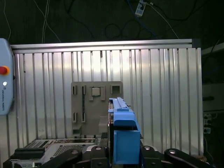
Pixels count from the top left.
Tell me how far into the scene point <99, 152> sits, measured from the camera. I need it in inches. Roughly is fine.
about 4 inches
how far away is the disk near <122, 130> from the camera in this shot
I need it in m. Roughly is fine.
about 0.12 metres
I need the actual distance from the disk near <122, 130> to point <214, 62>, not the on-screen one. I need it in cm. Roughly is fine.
about 171 centimetres
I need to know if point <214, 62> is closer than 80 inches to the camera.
yes
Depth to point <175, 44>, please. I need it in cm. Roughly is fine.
about 57 centimetres
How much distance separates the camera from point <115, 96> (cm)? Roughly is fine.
about 55 centimetres
